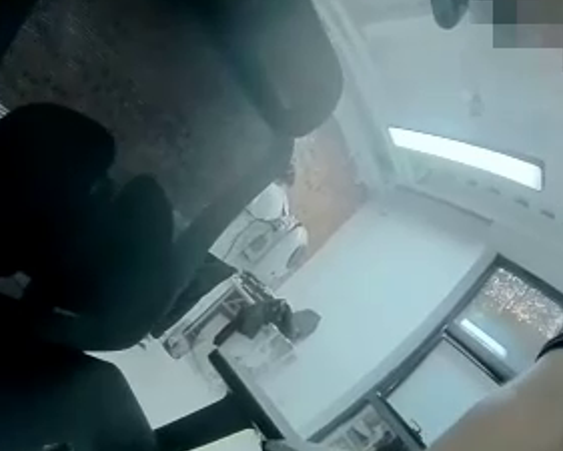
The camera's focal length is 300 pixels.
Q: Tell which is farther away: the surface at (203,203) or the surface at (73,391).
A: the surface at (203,203)
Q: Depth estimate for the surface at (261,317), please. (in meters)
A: 2.41 metres
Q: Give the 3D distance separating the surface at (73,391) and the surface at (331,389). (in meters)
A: 2.52 metres
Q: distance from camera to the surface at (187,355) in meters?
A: 2.47 metres
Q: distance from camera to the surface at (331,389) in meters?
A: 2.44 metres
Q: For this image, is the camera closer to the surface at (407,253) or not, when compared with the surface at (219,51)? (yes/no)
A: no
